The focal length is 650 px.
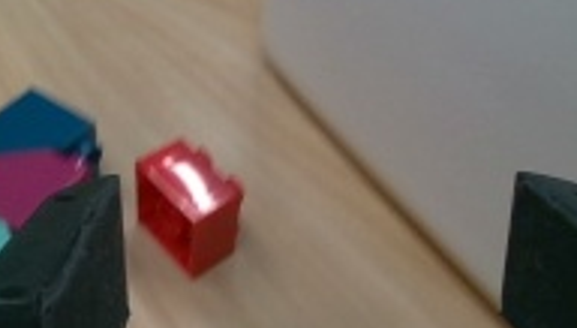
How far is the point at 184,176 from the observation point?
0.204m

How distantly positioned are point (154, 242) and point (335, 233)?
0.065m

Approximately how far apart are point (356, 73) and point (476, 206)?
0.062 m

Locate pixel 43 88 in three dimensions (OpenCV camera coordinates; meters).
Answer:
(-0.102, -0.031, 0.267)

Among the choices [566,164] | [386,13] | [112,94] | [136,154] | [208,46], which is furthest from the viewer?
[208,46]

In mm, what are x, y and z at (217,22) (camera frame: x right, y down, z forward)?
(-34, -68, 315)

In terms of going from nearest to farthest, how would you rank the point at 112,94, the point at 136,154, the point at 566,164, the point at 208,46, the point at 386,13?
1. the point at 566,164
2. the point at 386,13
3. the point at 136,154
4. the point at 112,94
5. the point at 208,46

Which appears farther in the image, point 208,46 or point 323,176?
point 208,46

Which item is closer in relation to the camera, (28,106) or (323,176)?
(28,106)

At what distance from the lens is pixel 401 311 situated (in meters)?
0.219

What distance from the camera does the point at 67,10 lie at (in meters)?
0.306

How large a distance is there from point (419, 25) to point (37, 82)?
6.33 inches

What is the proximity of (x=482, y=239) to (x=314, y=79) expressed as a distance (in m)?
0.091

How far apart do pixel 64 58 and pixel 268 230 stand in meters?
0.124

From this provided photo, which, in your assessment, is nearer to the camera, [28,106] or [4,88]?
[28,106]

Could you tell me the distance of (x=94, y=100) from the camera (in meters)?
0.266

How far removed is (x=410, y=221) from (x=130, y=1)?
0.174m

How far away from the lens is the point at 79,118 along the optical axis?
0.213 m

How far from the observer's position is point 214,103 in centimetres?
27.5

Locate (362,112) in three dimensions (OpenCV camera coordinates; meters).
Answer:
(0.026, -0.018, 0.237)

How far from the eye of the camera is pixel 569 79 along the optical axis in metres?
0.159

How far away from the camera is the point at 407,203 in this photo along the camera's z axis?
0.766 feet

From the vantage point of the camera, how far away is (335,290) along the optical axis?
22.0 cm
